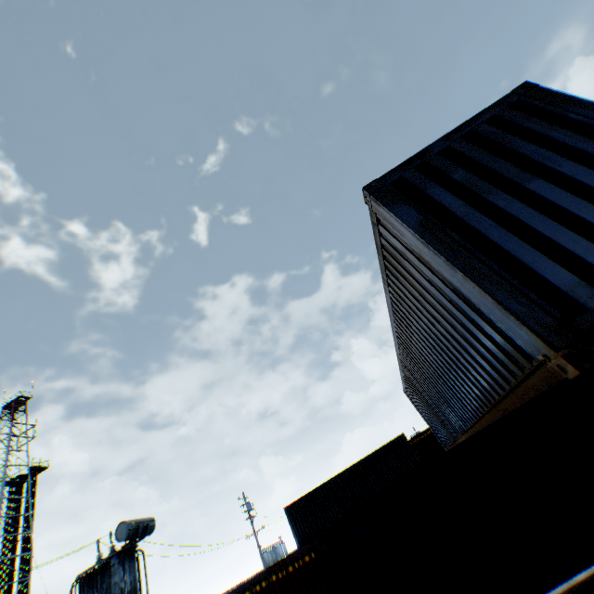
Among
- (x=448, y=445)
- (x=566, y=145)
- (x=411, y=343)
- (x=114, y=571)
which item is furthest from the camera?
(x=114, y=571)

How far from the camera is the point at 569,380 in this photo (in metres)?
2.44

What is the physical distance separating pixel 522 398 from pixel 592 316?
1476 millimetres

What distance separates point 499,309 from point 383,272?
9.54 feet

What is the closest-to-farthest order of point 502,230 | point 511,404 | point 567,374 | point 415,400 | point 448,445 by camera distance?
point 567,374 < point 502,230 < point 511,404 < point 448,445 < point 415,400

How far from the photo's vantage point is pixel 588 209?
2.88 meters

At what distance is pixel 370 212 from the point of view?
14.4 ft

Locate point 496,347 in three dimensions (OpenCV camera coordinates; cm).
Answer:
(226, 57, 337)

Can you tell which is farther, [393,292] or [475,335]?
[393,292]

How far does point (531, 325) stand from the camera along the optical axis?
2.55 meters

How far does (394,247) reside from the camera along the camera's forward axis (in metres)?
4.44

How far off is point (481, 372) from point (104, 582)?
1847 centimetres

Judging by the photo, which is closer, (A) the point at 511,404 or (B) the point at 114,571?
(A) the point at 511,404

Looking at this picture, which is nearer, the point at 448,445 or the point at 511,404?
the point at 511,404

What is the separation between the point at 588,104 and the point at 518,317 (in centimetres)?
295

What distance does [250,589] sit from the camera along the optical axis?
13.7m

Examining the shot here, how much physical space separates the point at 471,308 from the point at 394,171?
80.6 inches

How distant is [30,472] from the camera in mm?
38125

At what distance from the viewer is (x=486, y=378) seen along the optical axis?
4117 millimetres

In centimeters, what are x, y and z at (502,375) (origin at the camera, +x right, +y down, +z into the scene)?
(254, 97, 368)

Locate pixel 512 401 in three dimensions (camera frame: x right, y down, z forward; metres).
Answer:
(2.75, 1.33, 3.78)

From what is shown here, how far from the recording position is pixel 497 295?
9.07 feet

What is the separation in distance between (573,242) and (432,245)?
47.5 inches
